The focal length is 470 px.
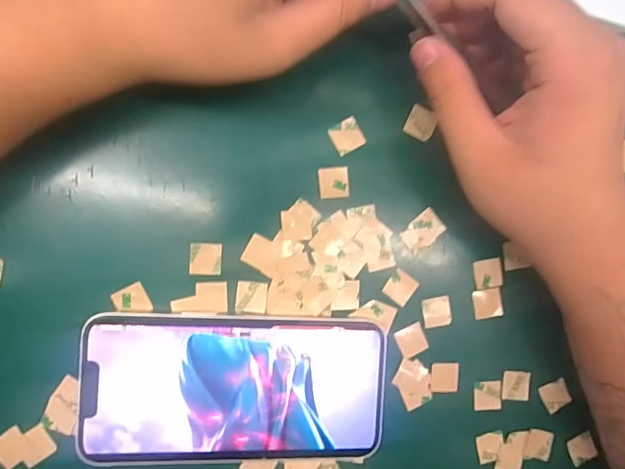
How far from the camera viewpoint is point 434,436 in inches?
9.90

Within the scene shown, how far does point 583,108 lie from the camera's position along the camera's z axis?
17.9 centimetres

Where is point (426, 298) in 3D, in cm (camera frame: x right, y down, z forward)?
(6.0, 3.4, 25.0)

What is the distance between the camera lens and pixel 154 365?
0.219 meters

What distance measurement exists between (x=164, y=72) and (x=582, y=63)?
0.154 m

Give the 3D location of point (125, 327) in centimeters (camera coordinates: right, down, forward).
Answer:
(-8.7, 4.3, 21.7)

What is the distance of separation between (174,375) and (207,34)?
0.150 metres

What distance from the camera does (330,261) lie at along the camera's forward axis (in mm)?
240

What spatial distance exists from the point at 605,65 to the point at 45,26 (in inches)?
7.96

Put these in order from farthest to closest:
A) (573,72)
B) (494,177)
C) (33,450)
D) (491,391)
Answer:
(491,391) > (33,450) > (494,177) > (573,72)

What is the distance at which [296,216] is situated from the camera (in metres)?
0.236

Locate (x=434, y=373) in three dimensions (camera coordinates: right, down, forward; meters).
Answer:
(0.065, 0.074, 0.251)

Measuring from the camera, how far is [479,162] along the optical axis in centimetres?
20.1

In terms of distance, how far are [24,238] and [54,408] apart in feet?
0.268

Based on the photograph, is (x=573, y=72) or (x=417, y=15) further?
(x=417, y=15)

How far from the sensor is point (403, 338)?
248 millimetres

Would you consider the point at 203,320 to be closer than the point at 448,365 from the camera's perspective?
Yes

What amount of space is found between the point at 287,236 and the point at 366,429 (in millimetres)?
106

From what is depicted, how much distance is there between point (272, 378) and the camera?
22.9 cm

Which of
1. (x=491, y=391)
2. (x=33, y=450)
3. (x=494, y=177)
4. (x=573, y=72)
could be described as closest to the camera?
(x=573, y=72)

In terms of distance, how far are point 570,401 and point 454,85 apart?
0.611ft

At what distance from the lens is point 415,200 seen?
0.295m
